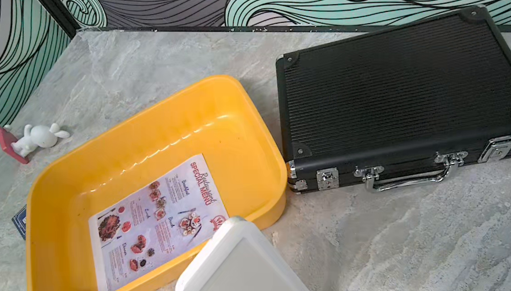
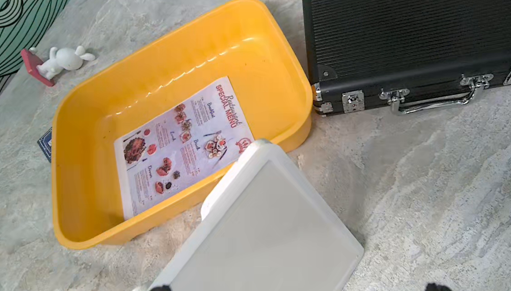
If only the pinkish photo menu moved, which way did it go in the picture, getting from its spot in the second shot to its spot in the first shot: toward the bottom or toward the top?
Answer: toward the bottom
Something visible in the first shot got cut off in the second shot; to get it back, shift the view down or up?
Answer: up
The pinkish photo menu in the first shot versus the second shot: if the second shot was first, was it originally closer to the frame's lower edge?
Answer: no
